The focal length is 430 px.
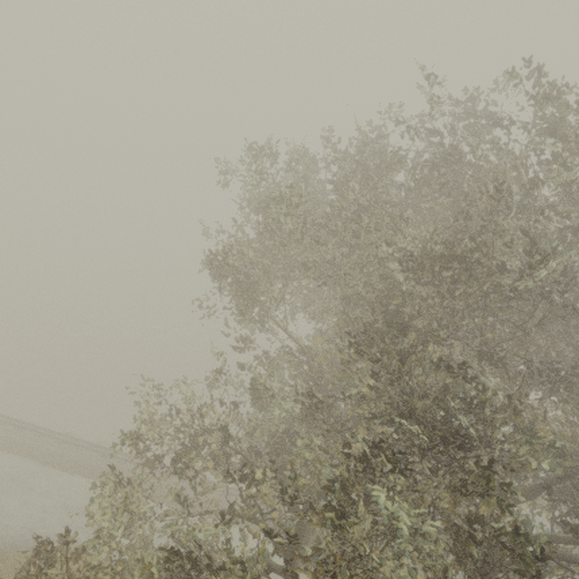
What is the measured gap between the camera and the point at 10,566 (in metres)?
14.1

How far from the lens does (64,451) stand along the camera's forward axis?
2820 cm

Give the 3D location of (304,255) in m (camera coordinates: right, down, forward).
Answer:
(0.41, -0.97, 11.43)

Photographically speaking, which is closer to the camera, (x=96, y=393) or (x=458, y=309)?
(x=458, y=309)

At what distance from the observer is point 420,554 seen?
8.35 metres

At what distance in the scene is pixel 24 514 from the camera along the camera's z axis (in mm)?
19146

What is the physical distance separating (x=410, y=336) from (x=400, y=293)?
0.94 meters

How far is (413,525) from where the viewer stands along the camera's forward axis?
8.07 meters

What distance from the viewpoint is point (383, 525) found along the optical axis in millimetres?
8600

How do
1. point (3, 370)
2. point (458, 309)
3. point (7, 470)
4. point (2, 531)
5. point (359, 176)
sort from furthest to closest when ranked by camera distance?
point (3, 370) > point (7, 470) > point (2, 531) > point (359, 176) > point (458, 309)

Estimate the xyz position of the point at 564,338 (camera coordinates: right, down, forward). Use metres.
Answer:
(6.16, 1.02, 9.75)

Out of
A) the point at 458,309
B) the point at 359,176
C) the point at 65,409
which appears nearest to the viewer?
the point at 458,309

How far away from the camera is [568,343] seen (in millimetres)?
9784

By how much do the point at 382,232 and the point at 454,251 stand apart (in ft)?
5.52

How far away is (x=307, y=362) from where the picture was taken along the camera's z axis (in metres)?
13.1

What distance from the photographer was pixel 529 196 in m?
8.05

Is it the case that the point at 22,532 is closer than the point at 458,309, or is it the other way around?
the point at 458,309

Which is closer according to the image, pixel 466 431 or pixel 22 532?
pixel 466 431

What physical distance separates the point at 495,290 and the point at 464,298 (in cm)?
53

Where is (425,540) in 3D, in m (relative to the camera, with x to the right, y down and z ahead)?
(2.36, 4.26, 7.84)
